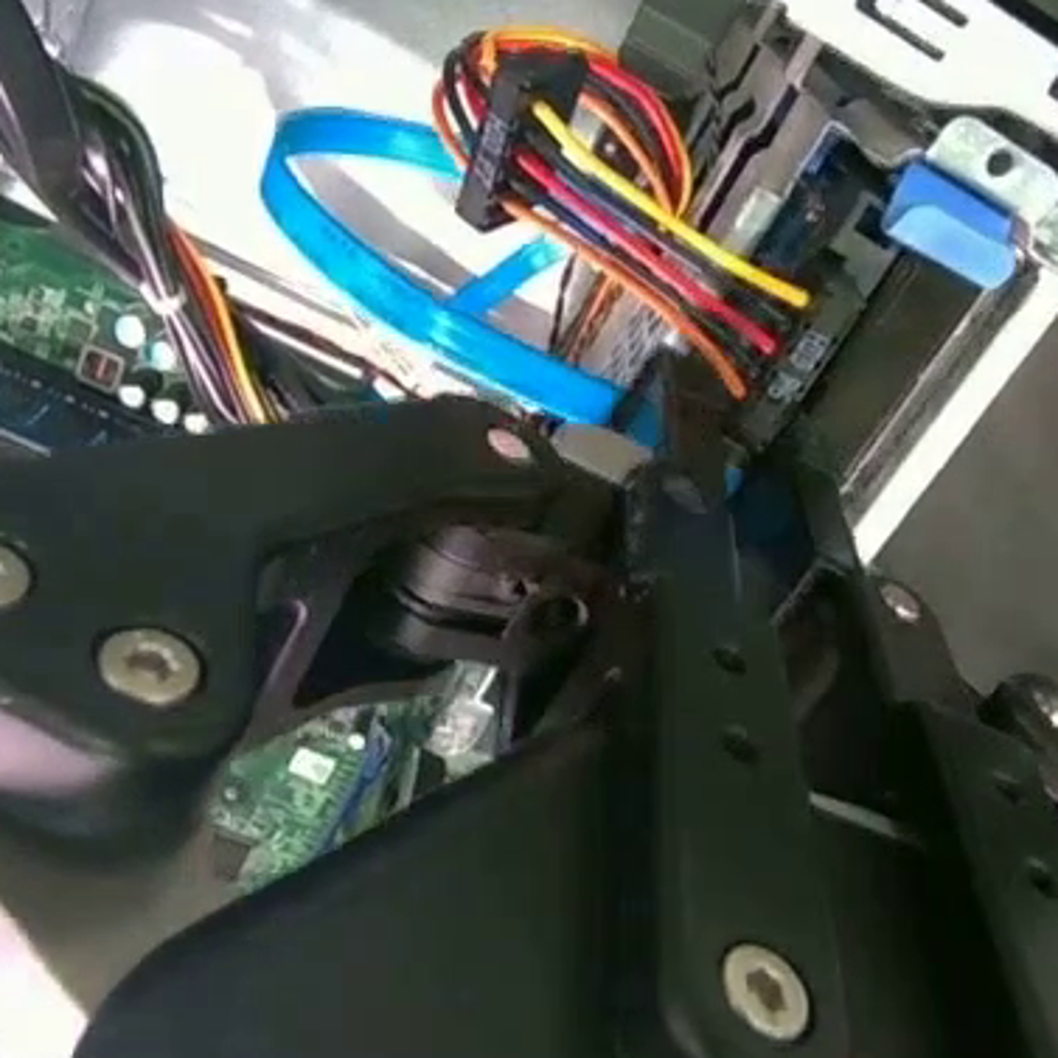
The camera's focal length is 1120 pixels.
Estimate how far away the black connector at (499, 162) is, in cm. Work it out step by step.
Real span ~ 2.5 cm
Endpoints: (469, 224), (554, 53)
Span in the image = sqrt((554 - 469)**2 + (224 - 53)**2) = 191 px
Depth = focal length * real span / span in the image = 1120 * 2.5 / 191 = 14.7 cm
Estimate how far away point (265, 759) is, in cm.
36.6
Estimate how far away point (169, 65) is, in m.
0.28
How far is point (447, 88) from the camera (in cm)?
15.5
